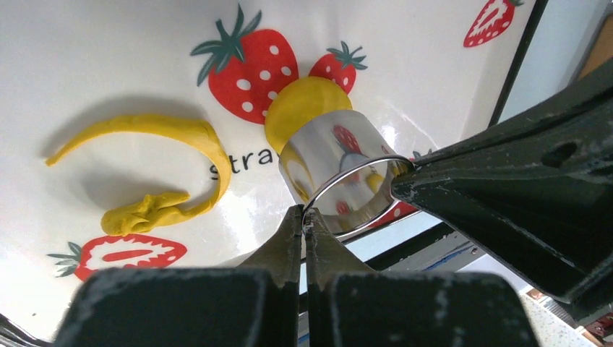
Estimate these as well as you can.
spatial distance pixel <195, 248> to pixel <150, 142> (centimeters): 9
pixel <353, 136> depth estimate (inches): 6
